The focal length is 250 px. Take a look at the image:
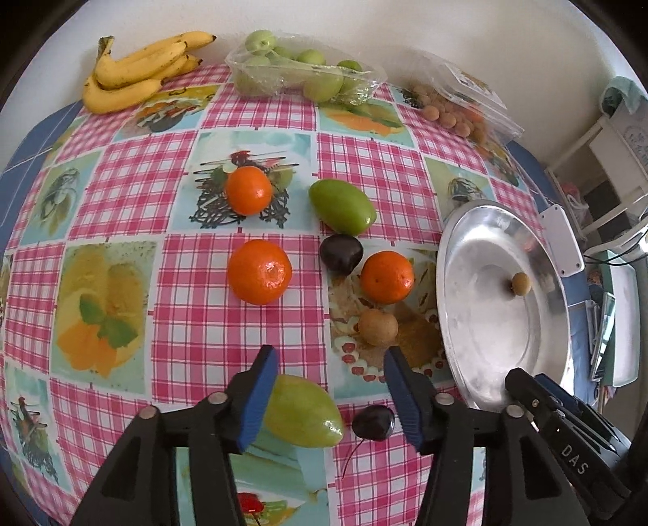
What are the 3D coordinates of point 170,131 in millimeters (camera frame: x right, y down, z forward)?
(-170, -166, 191)

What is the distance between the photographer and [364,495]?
0.442ft

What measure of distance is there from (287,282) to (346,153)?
0.155 m

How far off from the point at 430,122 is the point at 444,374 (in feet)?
1.139

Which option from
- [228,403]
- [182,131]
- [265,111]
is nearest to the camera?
[228,403]

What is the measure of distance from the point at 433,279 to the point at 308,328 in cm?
11.8

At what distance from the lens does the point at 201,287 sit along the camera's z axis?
0.524 ft

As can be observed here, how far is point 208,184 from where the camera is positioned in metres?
0.185

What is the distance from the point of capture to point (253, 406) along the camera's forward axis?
7.6 cm

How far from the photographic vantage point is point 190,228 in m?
0.170

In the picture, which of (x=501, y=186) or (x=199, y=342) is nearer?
(x=199, y=342)

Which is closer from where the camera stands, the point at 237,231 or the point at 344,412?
the point at 344,412

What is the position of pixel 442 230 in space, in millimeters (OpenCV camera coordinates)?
(113, -54, 226)

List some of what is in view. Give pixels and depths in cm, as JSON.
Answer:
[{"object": "longan", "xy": [378, 327], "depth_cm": 15.6}, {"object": "bowl", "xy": [458, 283], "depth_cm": 21.0}, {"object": "dark plum", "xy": [341, 254], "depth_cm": 16.8}, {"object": "dark cherry", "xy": [374, 422], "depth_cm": 13.9}, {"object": "checked tablecloth", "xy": [162, 283], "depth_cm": 15.3}, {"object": "green fruit", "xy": [304, 411], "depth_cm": 12.2}]

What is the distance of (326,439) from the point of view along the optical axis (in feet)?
0.406

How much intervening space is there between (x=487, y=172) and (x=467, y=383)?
0.968 feet

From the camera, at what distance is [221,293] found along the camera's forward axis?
162 millimetres

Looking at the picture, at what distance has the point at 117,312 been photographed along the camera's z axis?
0.449 ft
